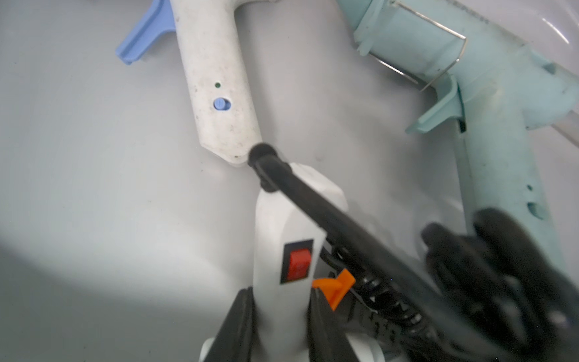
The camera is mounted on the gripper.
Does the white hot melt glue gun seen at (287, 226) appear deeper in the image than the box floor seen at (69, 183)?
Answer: nope
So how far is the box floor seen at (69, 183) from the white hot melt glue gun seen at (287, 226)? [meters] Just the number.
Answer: 0.143
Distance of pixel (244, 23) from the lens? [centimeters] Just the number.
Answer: 15.1
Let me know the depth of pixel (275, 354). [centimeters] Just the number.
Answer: 8.6
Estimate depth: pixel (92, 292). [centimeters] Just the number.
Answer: 12.5
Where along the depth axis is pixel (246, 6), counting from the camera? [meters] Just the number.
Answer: 0.152
